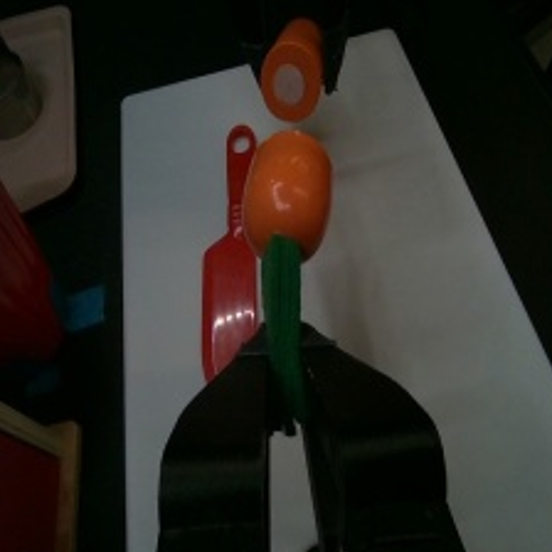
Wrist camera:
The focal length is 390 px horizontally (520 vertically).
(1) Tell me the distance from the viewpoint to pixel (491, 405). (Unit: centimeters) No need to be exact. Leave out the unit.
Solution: 23
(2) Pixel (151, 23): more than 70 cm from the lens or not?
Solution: Nope.
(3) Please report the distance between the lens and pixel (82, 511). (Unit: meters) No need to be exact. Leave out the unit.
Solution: 0.22
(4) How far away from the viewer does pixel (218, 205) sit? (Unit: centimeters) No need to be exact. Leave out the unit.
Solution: 30
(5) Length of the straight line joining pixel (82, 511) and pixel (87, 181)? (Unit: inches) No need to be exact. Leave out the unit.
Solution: 8
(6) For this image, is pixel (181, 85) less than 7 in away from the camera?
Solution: Nope.
